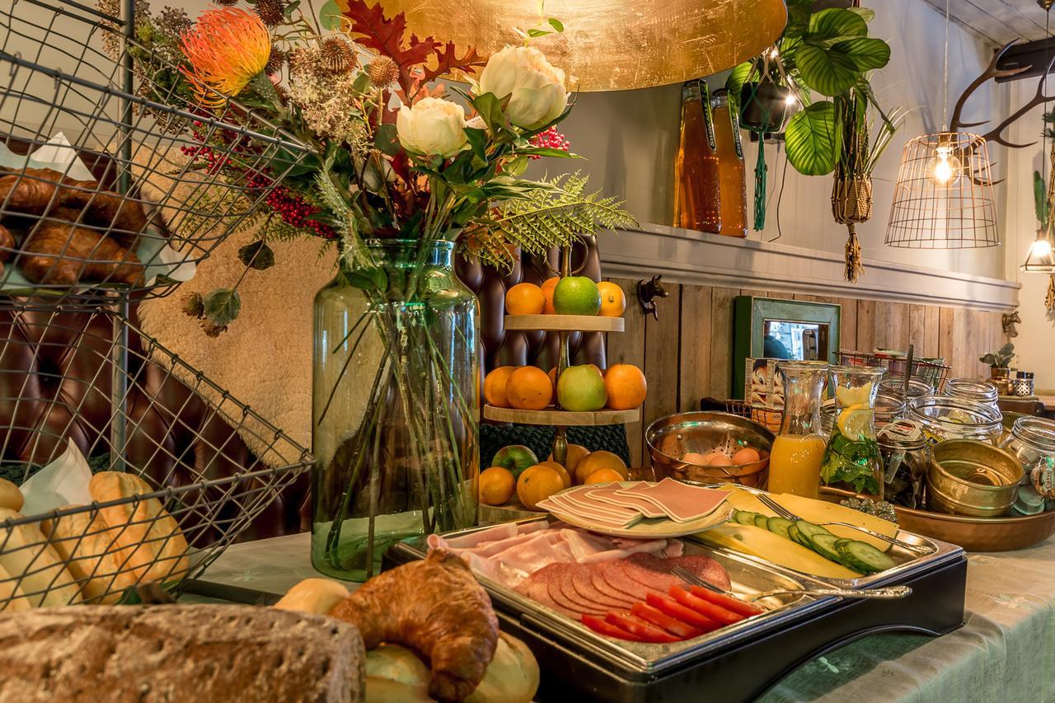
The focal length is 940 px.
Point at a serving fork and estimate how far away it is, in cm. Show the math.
Position in the image: (766, 594)
Edges: (671, 571), (907, 594)
Apparent size = √((907 - 671)² + (594 - 571)²) = 237 px
True size ≈ 25.2 cm
Distance from the camera = focal length × true size / apparent size = 940 × 25.2 / 237 = 99.9 cm
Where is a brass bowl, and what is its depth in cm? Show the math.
Position in the image: (705, 442)
Edges: (644, 440), (769, 452)
Apparent size = √((769 - 644)² + (452 - 440)²) = 126 px
True size ≈ 23.1 cm
Distance from the camera = focal length × true size / apparent size = 940 × 23.1 / 126 = 172.3 cm
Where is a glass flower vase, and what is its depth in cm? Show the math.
Position in the image: (394, 408)
Edges: (365, 578), (413, 240)
Apparent size = √((413 - 365)² + (578 - 240)²) = 341 px
True size ≈ 43.0 cm
Distance from the camera = focal length × true size / apparent size = 940 × 43.0 / 341 = 118.5 cm
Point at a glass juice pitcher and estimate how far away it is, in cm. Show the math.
Position in the image: (799, 432)
Edges: (794, 493), (806, 363)
Apparent size = √((806 - 794)² + (493 - 363)²) = 131 px
True size ≈ 20.0 cm
Distance from the camera = focal length × true size / apparent size = 940 × 20.0 / 131 = 143.5 cm
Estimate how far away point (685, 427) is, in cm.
176.1
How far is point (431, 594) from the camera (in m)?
0.776
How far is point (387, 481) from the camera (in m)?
1.175
